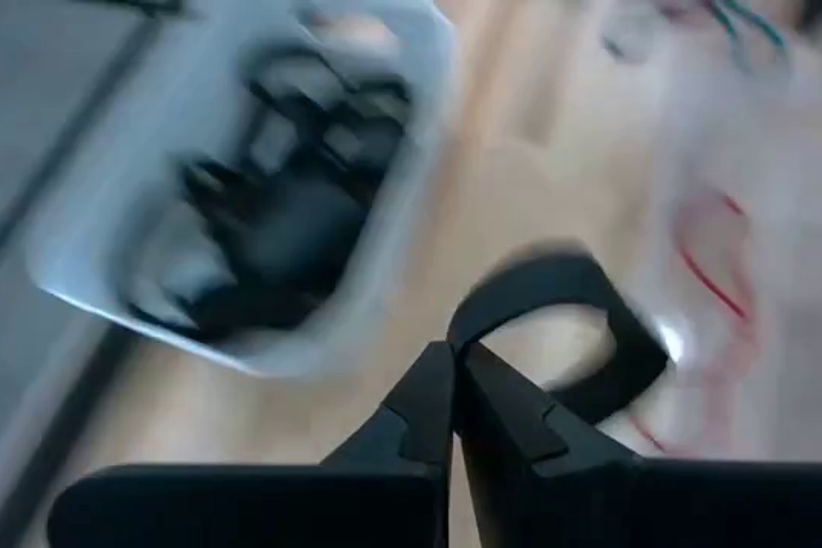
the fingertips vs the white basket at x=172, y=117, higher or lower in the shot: lower
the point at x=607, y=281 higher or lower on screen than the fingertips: higher
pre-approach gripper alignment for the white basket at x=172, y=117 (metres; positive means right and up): [-0.139, 0.048]
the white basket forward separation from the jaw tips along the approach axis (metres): 0.180
